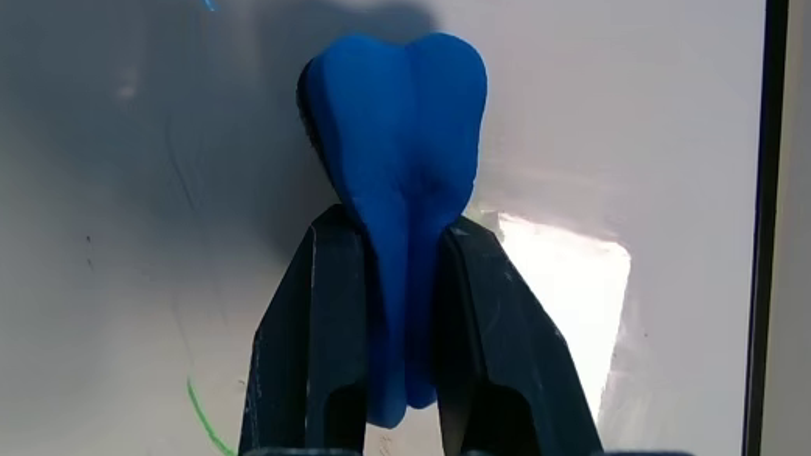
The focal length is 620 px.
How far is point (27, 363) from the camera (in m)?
0.15
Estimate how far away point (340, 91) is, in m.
0.11
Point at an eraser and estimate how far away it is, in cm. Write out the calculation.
Location: (397, 148)
Edges: (390, 42), (403, 409)
Apparent size = sqrt((403 - 390)^2 + (409 - 42)^2) = 367 px
Actual size ≈ 7.0 cm
Distance = focal length * actual size / apparent size = 620 * 7.0 / 367 = 11.8 cm
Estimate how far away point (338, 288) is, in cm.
9.2
